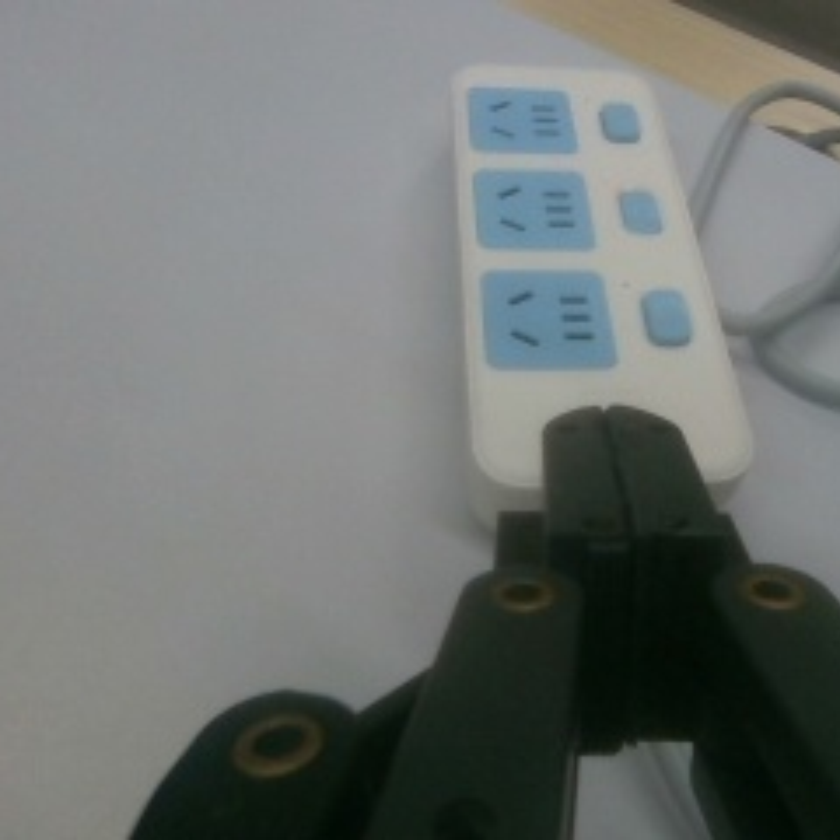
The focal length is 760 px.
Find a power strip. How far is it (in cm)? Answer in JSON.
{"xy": [586, 302], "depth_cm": 20.9}
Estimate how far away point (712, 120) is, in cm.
31.1
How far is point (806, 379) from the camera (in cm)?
23.4
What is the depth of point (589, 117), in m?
0.254
